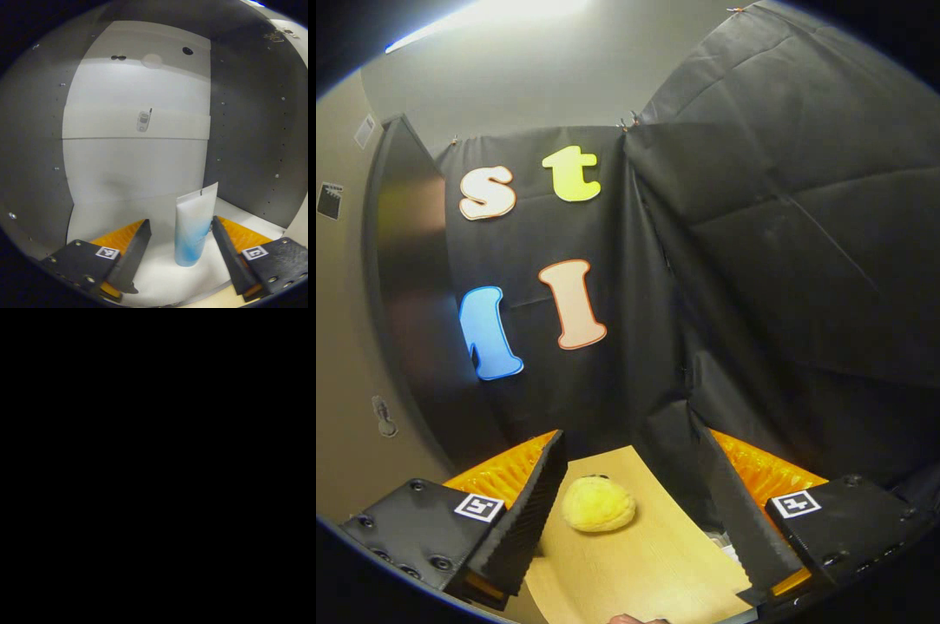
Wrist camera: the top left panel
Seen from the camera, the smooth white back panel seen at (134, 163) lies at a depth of 320 mm.
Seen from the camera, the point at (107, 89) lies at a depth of 278 mm.
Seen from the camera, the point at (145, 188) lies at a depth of 335 mm.
